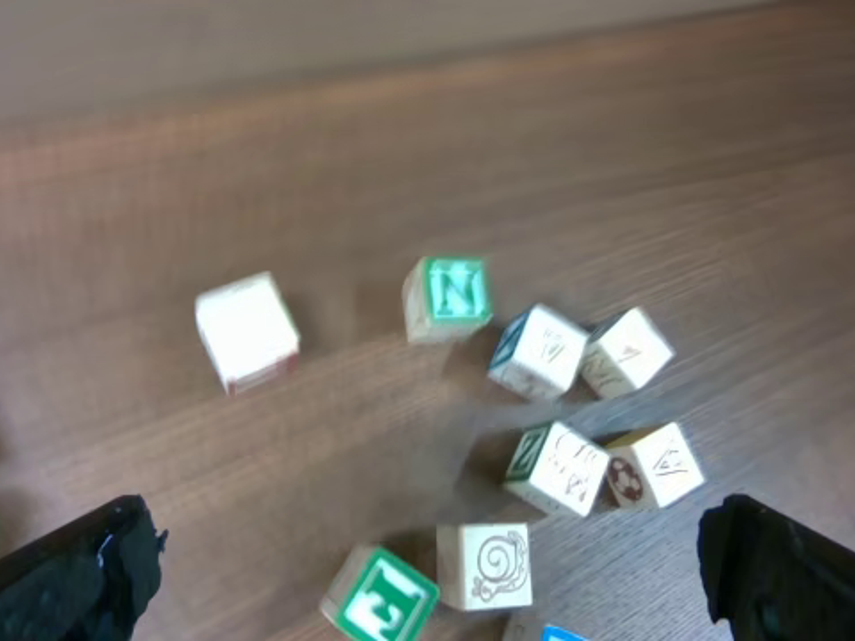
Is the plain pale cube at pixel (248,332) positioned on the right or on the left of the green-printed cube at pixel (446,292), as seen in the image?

left

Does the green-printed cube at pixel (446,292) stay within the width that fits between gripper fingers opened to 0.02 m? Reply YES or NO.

NO

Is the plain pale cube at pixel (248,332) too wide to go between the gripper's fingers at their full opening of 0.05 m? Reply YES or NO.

NO

